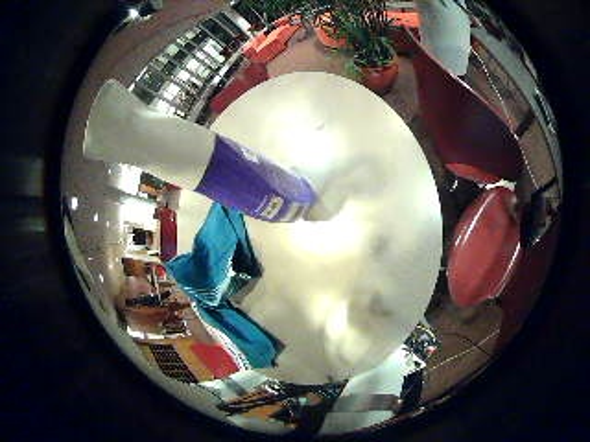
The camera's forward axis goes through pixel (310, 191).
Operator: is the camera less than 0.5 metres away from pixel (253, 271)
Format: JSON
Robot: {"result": true}
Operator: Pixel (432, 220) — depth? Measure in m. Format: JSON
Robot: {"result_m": 0.128}
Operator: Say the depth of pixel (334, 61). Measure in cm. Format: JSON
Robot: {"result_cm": 156.8}
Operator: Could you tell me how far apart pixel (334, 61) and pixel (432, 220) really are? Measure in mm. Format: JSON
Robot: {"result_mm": 2296}
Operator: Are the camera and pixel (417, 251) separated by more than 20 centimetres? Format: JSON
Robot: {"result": false}
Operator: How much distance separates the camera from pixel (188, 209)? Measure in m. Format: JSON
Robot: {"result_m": 0.429}
